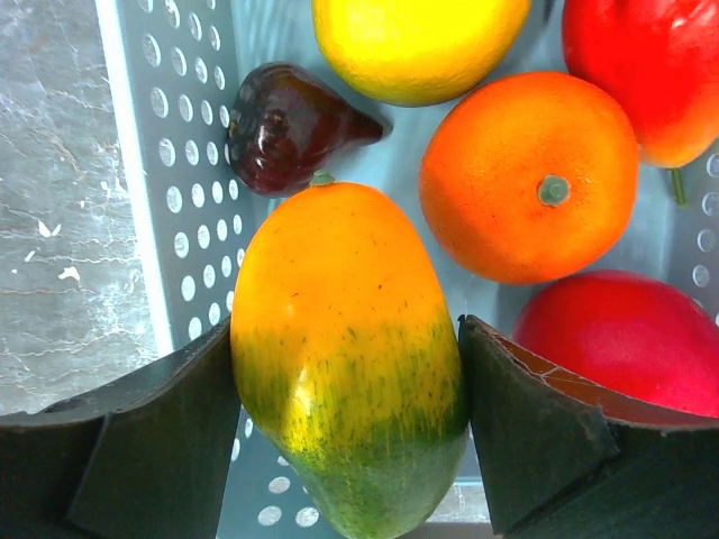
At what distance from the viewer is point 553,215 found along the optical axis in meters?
0.142

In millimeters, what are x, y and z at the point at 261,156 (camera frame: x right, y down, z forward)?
(-36, -42, 160)

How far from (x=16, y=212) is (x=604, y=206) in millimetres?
266

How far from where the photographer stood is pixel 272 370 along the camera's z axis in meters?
0.104

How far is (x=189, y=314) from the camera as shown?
0.470 ft

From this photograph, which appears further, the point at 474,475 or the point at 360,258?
the point at 474,475

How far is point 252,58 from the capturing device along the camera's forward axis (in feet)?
0.615

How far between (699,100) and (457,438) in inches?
5.23

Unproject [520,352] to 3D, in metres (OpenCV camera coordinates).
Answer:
(0.040, 0.020, 0.108)

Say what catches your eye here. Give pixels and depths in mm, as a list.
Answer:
- light blue perforated basket (181,168): 141 mm
- orange fruit (529,174): 140 mm
- dark maroon fruit (287,124): 156 mm
- red fruit (662,69): 136 mm
- yellow fruit (416,38): 135 mm
- green-orange fruit (338,291): 103 mm

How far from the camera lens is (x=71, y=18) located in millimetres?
195

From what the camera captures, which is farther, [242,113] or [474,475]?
[474,475]

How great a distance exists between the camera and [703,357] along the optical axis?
13.5 centimetres

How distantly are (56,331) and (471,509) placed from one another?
0.247 meters

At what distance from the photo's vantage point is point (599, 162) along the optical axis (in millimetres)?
136

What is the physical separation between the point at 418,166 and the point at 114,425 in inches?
6.34

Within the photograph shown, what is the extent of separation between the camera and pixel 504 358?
0.104m
